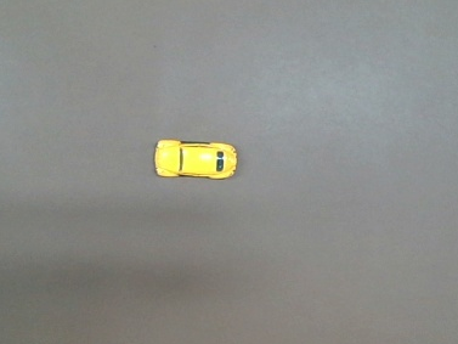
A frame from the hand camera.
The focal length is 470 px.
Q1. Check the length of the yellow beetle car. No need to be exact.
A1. 0.10 metres

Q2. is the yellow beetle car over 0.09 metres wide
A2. no

